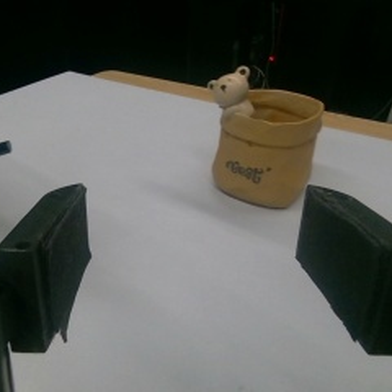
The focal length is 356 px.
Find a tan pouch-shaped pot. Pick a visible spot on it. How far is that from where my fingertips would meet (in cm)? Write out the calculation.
Where the fingertips would meet: pixel (190, 216), depth ≈ 11.2 cm
Tan pouch-shaped pot: pixel (266, 151), depth ≈ 26.5 cm
Forward = object depth - fingertip depth = 26.5 - 11.2 = 15.3 cm
Right of the fingertips ≈ 6.9 cm
Down from the fingertips ≈ -4.0 cm
Distance = sqrt(forward^2 + right^2 + down^2) = sqrt(15.3^2 + 6.9^2 + (-4.0)^2) = 17.3 cm
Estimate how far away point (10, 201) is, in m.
0.332
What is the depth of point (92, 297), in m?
0.233
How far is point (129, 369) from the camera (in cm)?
19.1
